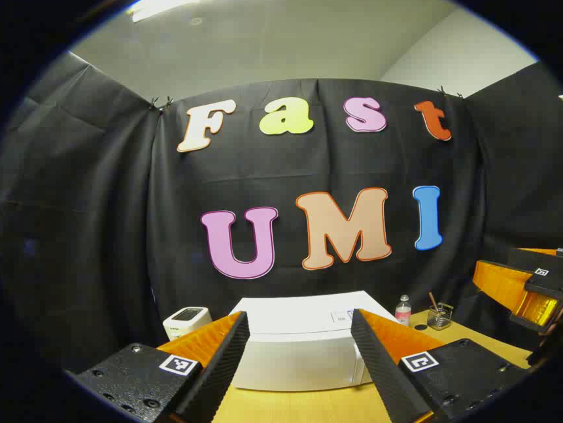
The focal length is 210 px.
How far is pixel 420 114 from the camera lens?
749 mm

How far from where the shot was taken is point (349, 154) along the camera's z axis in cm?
76.4

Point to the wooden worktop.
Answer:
(309, 419)

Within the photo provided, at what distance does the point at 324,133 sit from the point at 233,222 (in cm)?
53.5

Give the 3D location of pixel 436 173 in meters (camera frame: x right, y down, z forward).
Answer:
(0.660, -0.195, 0.707)

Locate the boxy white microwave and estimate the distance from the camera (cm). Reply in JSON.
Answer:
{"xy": [303, 353], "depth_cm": 31.0}

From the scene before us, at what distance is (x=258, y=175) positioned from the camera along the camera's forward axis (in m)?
0.786

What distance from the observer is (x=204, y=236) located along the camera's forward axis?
2.513ft

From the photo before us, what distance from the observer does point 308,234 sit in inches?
28.51

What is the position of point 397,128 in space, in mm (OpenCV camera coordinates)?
(500, -428, 754)

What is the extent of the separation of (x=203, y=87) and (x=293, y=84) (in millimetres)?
841

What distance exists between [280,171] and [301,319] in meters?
0.579

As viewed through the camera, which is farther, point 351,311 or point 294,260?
point 294,260

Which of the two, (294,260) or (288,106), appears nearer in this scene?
(294,260)

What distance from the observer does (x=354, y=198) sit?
73.7 centimetres

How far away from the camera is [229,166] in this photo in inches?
31.62

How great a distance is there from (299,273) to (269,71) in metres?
1.528

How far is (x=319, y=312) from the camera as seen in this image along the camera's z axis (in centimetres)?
44.3
